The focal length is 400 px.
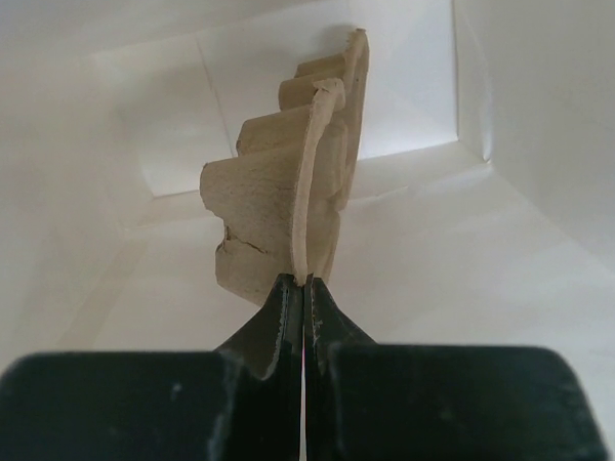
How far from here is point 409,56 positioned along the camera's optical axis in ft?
0.988

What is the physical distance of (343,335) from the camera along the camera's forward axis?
8.8 cm

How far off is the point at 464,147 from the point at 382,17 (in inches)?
4.67

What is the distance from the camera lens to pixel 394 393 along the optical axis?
0.104 ft

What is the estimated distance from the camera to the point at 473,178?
0.337 m

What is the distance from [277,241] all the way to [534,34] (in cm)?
25.2

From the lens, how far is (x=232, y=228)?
0.164 metres

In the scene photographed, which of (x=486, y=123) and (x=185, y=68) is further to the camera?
(x=185, y=68)

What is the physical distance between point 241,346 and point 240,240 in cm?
8.6

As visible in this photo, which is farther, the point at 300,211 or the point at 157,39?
the point at 157,39

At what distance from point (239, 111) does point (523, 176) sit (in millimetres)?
246

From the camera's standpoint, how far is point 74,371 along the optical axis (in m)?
0.033

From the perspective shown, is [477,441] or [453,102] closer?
[477,441]

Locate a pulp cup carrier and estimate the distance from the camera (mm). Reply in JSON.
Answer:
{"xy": [275, 204], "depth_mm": 141}

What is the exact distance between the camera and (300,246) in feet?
0.449

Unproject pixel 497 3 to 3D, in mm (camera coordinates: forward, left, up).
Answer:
(272, -130, 155)

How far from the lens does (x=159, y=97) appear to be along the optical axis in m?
0.362

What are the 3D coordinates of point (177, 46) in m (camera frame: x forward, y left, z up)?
(0.337, 0.109, 0.155)
